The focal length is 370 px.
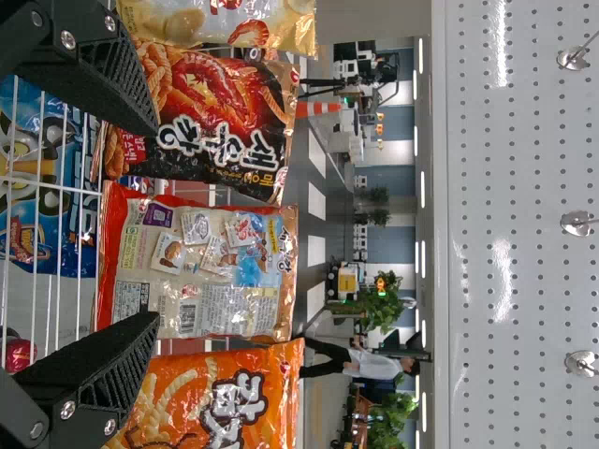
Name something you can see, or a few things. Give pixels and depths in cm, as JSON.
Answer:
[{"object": "yellow bag", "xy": [253, 27], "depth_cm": 43.3}]

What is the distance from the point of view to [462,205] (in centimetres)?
40.5

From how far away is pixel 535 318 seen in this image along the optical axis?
38.4cm

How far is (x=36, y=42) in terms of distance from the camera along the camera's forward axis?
9.4 centimetres

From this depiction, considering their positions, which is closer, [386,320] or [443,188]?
[443,188]

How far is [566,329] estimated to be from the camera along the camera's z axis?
0.379m

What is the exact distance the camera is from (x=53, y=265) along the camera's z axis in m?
0.416

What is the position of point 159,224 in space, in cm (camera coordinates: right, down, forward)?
(-15.1, 0.3, 38.7)

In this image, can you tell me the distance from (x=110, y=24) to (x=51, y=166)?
1.243 ft

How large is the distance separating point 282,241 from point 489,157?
25.0cm

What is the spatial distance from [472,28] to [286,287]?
1.187 feet

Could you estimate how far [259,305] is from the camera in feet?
1.370

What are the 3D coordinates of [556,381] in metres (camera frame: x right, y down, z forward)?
(0.263, 0.166, 0.380)

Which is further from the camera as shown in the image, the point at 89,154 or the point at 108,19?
the point at 89,154

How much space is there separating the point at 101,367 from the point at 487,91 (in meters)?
0.438

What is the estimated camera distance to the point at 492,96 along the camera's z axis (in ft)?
1.321

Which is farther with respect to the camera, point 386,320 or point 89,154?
point 386,320

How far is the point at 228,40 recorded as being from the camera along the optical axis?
43.5cm
